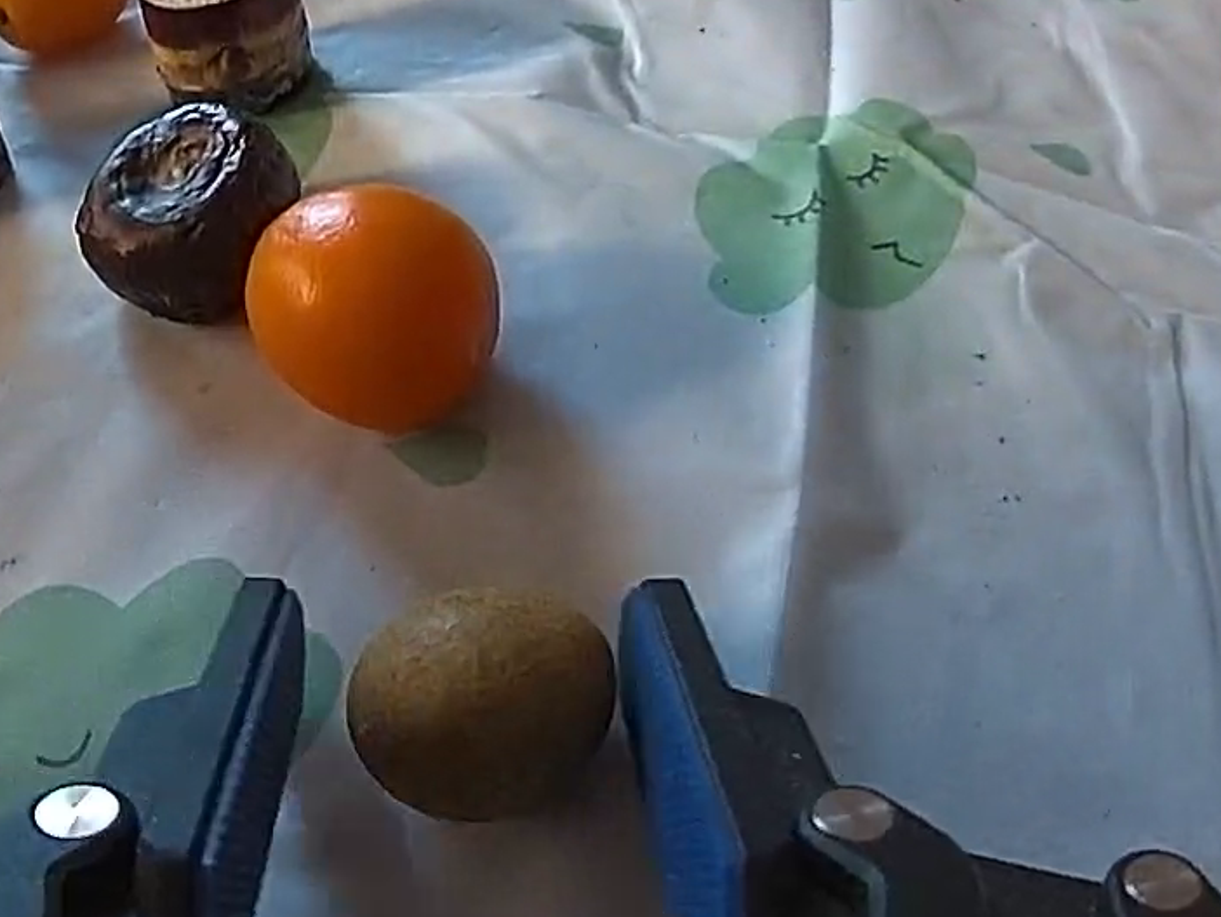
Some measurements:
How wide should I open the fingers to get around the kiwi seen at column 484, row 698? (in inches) 1.1 in
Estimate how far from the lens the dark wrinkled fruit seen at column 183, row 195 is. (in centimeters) 16.4 cm
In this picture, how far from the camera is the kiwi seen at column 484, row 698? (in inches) 4.0 in
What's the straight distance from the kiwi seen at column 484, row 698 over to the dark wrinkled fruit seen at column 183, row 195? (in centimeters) 9.7 cm
